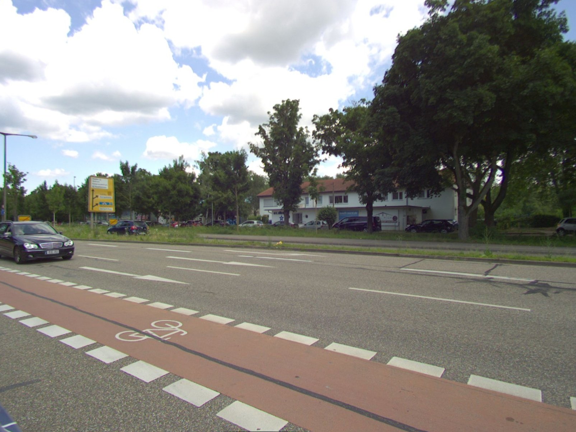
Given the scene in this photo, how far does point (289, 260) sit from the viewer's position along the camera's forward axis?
1220cm

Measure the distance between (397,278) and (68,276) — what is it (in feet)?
27.4

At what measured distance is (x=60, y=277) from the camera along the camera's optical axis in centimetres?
904

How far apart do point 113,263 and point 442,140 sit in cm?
1866

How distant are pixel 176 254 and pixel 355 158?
20327mm

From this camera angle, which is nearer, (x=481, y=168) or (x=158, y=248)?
(x=158, y=248)

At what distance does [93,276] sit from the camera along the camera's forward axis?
9043mm

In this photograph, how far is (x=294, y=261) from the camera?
1165 centimetres

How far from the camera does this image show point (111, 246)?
19374 mm

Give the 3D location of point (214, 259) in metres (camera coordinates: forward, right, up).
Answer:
(12.72, -2.64, -1.51)

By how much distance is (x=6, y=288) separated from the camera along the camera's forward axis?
24.7 ft

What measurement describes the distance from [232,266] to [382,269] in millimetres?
4311

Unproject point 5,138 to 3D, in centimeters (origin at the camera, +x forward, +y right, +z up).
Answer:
(3416, -2832, 752)

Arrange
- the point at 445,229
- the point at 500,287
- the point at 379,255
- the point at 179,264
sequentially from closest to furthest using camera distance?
1. the point at 500,287
2. the point at 179,264
3. the point at 379,255
4. the point at 445,229

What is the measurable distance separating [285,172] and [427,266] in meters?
29.6

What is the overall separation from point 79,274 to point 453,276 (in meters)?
9.53

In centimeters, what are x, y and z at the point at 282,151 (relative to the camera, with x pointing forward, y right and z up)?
(4077, -62, 713)

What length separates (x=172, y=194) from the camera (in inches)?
1541

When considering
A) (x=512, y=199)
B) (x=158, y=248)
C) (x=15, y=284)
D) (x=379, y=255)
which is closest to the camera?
(x=15, y=284)

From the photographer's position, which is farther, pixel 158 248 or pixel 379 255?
pixel 158 248

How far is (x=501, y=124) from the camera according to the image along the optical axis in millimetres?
20500

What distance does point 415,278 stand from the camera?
27.7 feet

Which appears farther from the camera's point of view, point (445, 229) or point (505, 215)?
point (505, 215)
